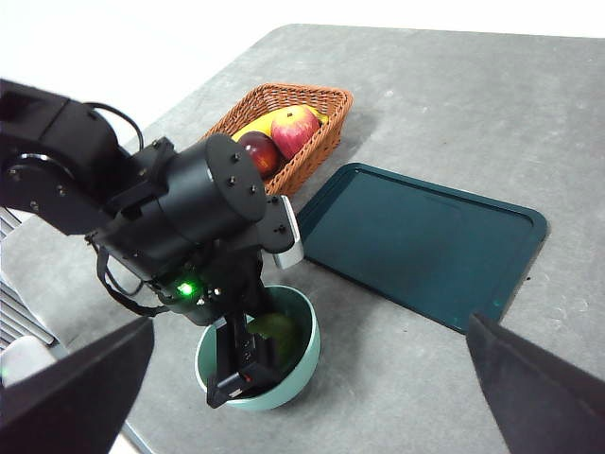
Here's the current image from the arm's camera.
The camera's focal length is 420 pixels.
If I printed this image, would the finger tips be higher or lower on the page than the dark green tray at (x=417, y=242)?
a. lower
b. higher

a

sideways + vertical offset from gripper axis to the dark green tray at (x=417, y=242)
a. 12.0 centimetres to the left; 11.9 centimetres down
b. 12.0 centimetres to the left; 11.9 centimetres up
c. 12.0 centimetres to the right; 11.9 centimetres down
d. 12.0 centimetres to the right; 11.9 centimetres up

c

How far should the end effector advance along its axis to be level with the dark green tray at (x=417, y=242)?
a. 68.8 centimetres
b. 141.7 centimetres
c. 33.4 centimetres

c

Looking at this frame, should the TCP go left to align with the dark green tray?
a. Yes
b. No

b

